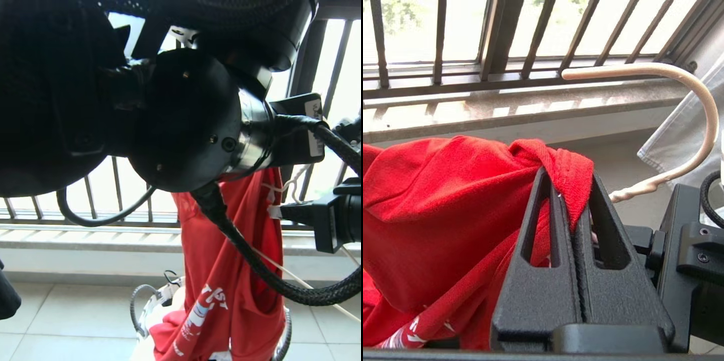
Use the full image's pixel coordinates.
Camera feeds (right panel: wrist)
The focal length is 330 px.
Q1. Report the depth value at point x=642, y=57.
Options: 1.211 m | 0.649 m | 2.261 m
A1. 1.211 m

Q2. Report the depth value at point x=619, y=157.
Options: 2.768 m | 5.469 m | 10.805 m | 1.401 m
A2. 1.401 m

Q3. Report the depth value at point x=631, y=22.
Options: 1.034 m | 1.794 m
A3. 1.034 m

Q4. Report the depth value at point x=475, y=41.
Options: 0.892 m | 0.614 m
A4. 0.892 m

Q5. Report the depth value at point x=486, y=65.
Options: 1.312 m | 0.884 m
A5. 0.884 m

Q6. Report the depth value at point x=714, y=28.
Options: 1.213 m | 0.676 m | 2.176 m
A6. 1.213 m

